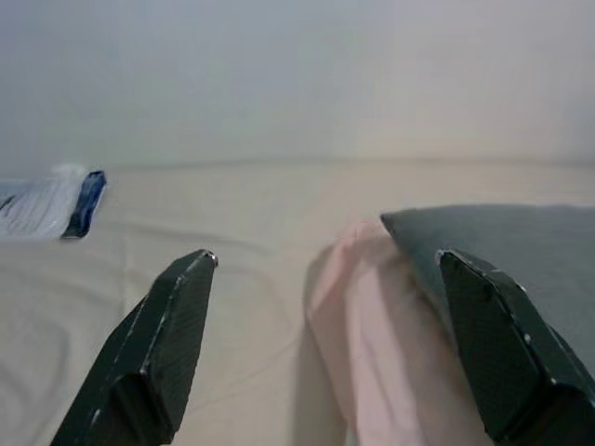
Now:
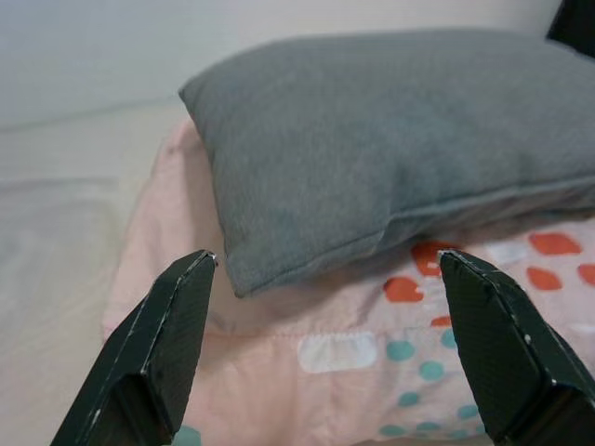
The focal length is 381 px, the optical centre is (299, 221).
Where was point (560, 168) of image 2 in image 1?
out of view
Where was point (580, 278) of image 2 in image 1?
out of view
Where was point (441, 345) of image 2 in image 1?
out of view
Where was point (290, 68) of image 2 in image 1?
[514, 246]
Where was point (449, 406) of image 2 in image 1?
out of view
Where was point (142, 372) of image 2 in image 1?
on the gripper
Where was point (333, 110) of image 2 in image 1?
[569, 308]
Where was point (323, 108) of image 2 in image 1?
[560, 304]
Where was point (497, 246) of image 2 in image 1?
out of view
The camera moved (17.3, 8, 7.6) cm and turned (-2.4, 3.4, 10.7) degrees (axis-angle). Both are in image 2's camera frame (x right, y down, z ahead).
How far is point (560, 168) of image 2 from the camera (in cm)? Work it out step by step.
Same point in image 1: out of view, so can't triangulate
Estimated depth ≈ 22.6 cm
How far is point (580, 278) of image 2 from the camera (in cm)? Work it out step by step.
Same point in image 1: out of view, so can't triangulate
Estimated depth ≈ 25.7 cm
